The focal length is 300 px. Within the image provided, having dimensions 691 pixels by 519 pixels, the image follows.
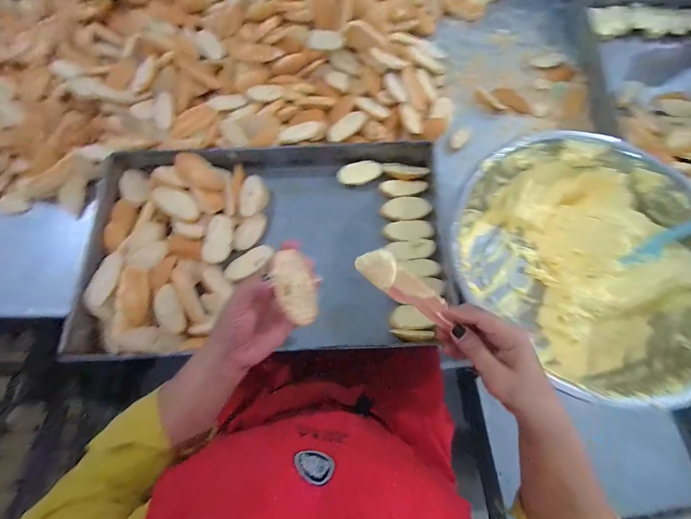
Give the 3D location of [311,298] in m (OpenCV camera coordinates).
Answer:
(-0.035, 0.040, 0.317)

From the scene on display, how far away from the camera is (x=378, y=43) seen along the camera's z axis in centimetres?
63.5

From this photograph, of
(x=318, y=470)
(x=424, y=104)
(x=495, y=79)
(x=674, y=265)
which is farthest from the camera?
(x=495, y=79)

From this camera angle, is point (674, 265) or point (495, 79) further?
point (495, 79)

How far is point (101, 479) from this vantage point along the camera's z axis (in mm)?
289

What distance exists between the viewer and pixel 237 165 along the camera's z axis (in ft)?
1.88

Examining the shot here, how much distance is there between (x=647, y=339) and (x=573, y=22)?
2.397ft

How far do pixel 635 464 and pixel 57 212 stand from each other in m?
1.54

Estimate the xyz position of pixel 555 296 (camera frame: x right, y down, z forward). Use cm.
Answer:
(35.8, 6.2, 51.9)

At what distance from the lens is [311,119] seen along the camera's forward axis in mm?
635

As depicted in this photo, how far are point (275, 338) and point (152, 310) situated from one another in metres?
0.27

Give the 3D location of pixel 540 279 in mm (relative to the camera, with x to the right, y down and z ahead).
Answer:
(348, 36, 545)

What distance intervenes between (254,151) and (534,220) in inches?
20.97

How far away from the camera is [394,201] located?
0.57 metres

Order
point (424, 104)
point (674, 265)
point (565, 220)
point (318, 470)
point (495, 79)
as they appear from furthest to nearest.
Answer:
1. point (495, 79)
2. point (424, 104)
3. point (565, 220)
4. point (674, 265)
5. point (318, 470)

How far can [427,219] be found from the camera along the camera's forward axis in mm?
554

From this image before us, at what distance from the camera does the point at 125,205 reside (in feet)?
1.82

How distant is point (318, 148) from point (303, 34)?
0.28 meters

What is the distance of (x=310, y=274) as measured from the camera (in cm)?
32.3

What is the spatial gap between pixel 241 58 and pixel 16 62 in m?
0.53

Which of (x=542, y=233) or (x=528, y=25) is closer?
(x=542, y=233)

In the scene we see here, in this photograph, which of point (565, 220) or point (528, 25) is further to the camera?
point (528, 25)

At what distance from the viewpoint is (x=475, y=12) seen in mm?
757
